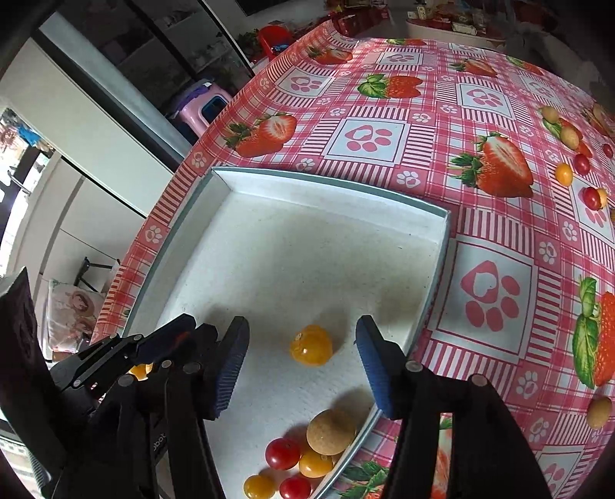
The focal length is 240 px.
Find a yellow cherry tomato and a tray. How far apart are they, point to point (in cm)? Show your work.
Yellow cherry tomato: at (310, 347), depth: about 12.7 cm
Tray: at (287, 251), depth: about 17.6 cm
Difference in the image plane: about 5.8 cm
Depth difference = 17.6 - 12.7 = 4.9 cm
Distance = sqrt(difference in the image plane^2 + depth difference^2) = sqrt(5.8^2 + 4.9^2) = 7.6 cm
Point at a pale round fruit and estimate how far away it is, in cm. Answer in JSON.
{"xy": [329, 433], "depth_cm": 9.8}
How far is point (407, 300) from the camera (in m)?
0.13
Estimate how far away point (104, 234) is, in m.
0.91
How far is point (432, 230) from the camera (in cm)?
12.7
